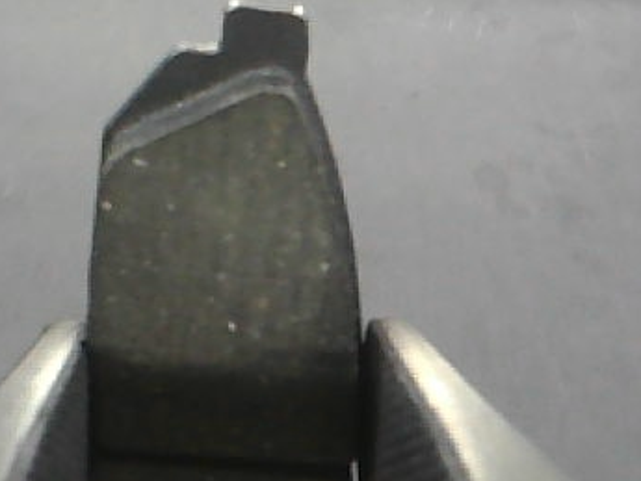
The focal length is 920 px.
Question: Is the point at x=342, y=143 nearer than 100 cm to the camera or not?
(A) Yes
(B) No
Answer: (A)

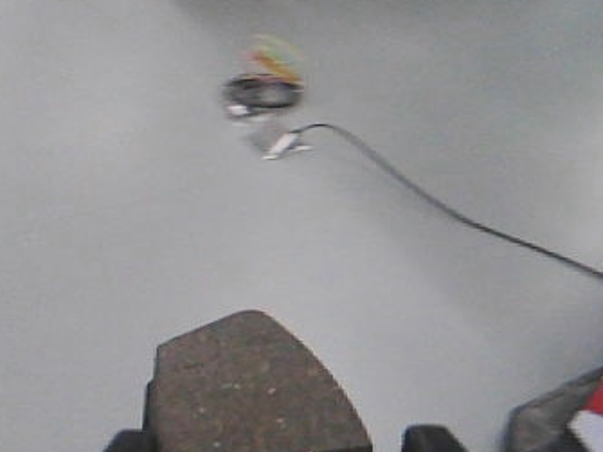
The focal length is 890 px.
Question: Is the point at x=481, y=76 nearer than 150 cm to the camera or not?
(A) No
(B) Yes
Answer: (A)

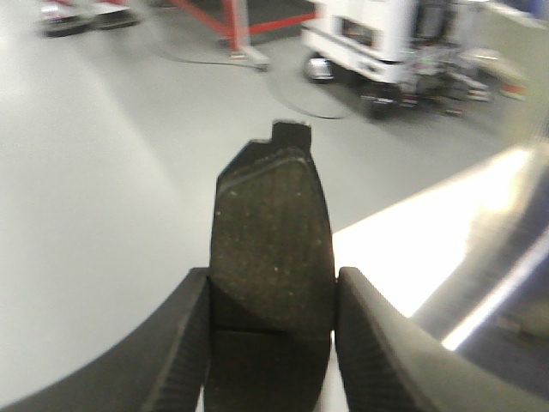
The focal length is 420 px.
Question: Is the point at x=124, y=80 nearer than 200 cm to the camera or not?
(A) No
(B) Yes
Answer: (A)

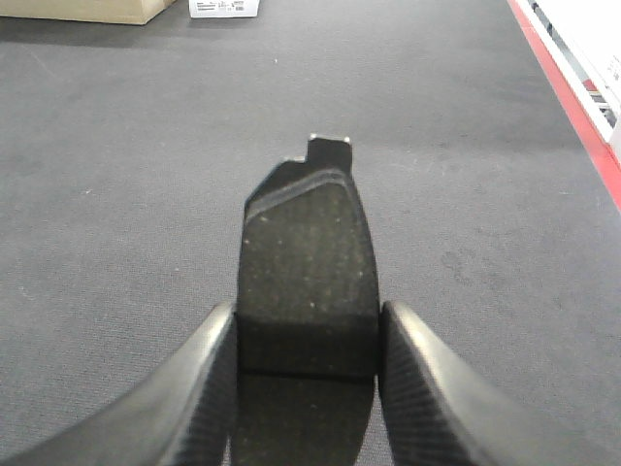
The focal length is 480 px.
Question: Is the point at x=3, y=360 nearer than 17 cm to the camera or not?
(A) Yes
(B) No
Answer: (B)

